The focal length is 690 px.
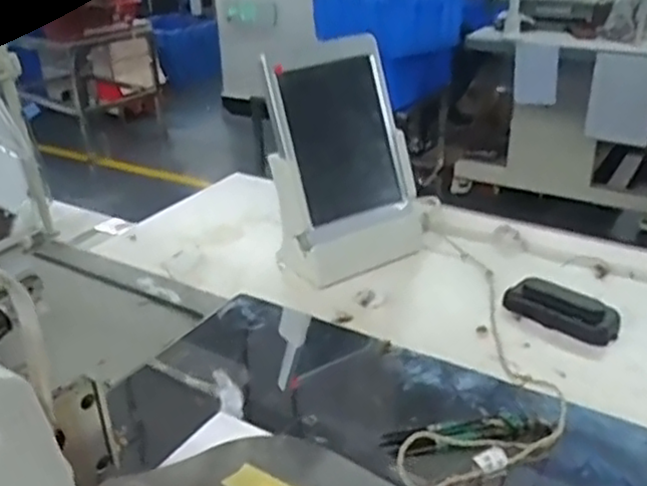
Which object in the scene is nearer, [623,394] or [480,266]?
[623,394]

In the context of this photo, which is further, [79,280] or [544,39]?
[544,39]

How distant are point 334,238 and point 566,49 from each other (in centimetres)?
196.7

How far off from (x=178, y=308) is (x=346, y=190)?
0.221m

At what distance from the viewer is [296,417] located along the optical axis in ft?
1.779

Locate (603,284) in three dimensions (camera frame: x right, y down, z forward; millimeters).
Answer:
(294, 44, 730)

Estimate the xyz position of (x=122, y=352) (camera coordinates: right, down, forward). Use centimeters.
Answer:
(-18.0, 9.8, 62.1)

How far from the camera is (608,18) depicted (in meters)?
2.581

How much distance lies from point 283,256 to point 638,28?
2.119m

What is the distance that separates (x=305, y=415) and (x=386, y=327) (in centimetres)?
16.1

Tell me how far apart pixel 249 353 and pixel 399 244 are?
256 millimetres

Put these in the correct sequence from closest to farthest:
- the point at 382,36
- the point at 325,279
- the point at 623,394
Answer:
the point at 623,394
the point at 325,279
the point at 382,36

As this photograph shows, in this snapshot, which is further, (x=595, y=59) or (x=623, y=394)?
(x=595, y=59)

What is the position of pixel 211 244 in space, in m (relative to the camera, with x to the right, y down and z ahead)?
(-0.134, 0.002, 0.827)

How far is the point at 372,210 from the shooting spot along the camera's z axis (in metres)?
0.781

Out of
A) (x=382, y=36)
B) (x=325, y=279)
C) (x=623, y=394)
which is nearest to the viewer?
(x=623, y=394)

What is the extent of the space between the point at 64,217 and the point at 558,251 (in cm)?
78.6

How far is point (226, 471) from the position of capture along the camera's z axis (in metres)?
0.494

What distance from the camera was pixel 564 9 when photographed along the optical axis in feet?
8.472

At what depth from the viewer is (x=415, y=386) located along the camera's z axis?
1.888 feet

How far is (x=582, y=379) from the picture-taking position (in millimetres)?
615

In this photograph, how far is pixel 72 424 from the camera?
414 mm

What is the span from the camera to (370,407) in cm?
55.3
